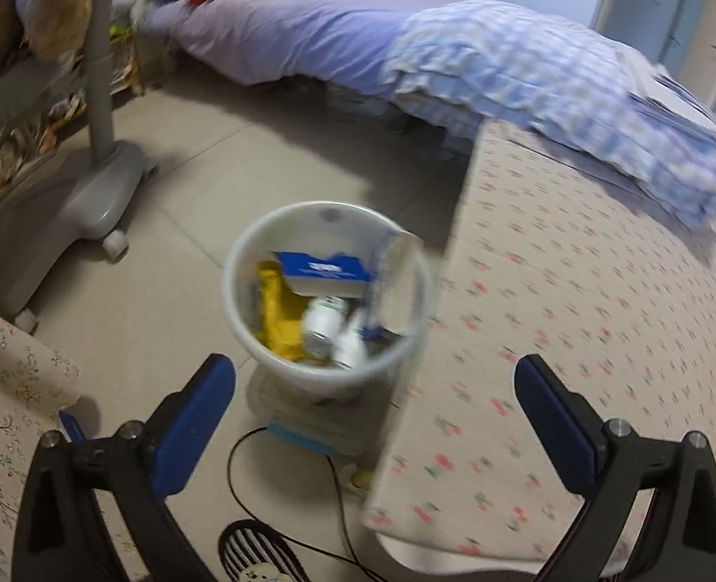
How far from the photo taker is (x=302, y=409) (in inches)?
15.51

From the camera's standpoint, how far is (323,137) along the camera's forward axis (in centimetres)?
91.6

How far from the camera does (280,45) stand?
70.8cm

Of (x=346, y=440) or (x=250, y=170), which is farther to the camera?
(x=250, y=170)

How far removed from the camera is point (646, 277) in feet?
1.04

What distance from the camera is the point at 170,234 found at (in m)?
0.68

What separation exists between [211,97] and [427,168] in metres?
0.89

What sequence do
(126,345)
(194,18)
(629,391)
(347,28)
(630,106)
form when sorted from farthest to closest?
(194,18) > (347,28) > (126,345) > (630,106) > (629,391)

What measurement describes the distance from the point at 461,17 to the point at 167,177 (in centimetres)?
82.0

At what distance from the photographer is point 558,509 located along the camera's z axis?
17.9 centimetres

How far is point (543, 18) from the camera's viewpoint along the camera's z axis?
1.428 ft

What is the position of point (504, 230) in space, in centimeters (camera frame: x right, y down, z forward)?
(15.8, -6.4, 33.2)

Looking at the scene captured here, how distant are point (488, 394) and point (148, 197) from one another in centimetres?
88.3

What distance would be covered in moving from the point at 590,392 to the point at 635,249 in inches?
10.09

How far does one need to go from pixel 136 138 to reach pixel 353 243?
1.04m

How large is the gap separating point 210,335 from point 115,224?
1.197 feet

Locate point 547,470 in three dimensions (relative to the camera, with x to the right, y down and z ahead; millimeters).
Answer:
(141, 141, 198)

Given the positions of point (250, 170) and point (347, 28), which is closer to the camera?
point (347, 28)

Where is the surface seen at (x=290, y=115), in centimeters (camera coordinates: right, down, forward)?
(-23.2, -57.7, 98.4)

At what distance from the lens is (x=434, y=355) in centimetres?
24.9

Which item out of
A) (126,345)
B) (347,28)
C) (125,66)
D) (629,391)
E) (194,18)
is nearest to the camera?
(629,391)

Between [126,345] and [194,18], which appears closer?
[126,345]

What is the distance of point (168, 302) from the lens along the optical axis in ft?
1.93
